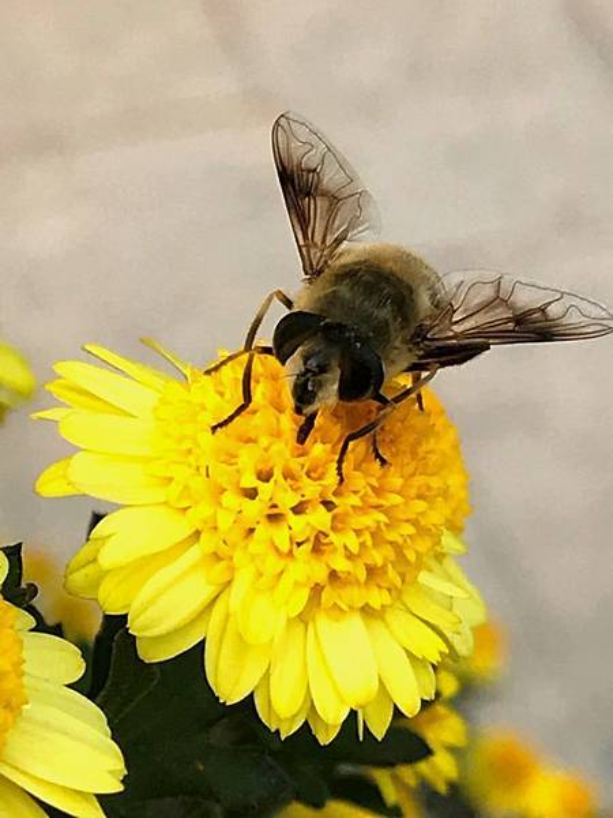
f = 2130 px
the yellow chrysanthemum at pixel <270, 539> camera distance - 94mm
the yellow chrysanthemum at pixel <270, 539> length - 22mm
